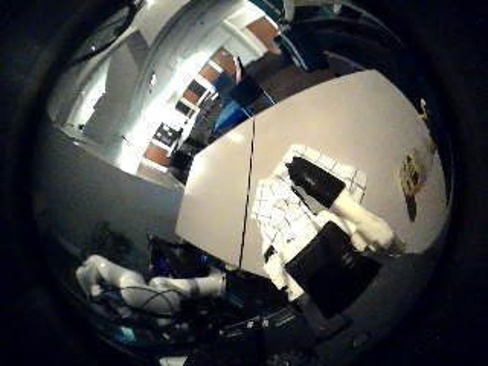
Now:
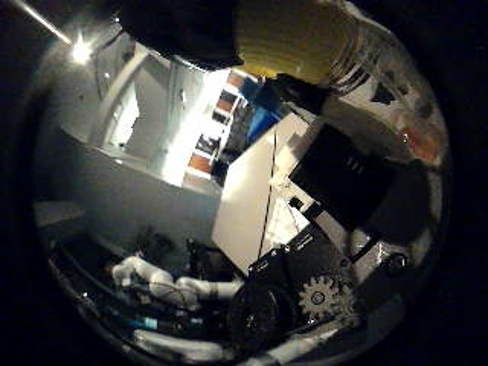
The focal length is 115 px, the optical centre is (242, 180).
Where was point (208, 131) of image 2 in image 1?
[169, 121]
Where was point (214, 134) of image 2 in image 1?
[175, 125]
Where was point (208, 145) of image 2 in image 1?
[167, 136]
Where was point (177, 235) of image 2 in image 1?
[134, 233]
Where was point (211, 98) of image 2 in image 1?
[179, 86]
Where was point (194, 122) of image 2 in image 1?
[157, 109]
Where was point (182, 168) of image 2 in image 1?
[137, 158]
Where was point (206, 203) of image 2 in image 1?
[165, 197]
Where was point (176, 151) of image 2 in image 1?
[133, 139]
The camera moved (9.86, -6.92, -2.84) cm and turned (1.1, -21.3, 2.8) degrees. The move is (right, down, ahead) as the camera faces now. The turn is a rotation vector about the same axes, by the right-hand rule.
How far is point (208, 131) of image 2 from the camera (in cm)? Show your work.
Same point in image 1: (169, 121)
Lens distortion: too large to triangulate
Estimated depth ≈ 538.7 cm
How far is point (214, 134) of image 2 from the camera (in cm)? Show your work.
Same point in image 1: (175, 125)
Lens distortion: too large to triangulate
Estimated depth ≈ 551.2 cm
